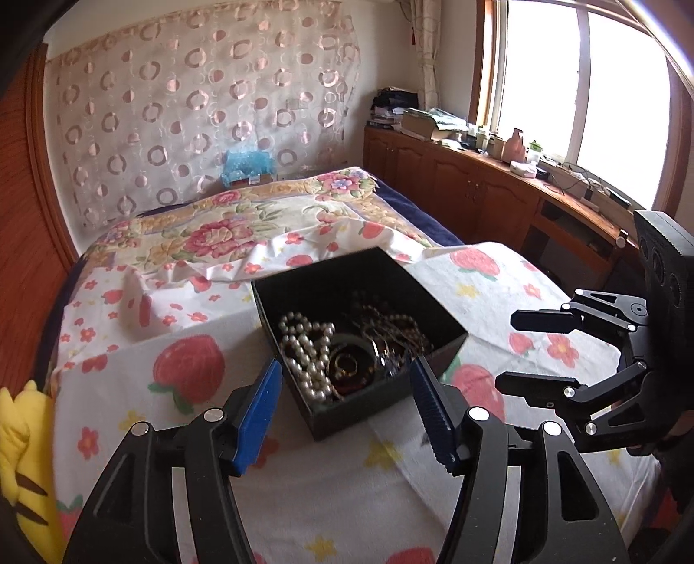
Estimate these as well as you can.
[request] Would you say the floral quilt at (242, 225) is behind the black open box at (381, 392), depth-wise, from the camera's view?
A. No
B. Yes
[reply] B.
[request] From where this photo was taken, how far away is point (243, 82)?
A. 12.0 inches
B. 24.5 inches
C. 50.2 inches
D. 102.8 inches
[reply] C.
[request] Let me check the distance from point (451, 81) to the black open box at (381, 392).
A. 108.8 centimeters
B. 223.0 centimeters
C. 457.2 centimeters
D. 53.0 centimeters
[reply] B.
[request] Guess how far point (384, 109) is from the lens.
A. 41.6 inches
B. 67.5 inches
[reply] B.
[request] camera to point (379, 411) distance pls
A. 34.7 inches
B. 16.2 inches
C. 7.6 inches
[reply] C.
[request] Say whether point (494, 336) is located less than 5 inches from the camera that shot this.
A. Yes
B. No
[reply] B.
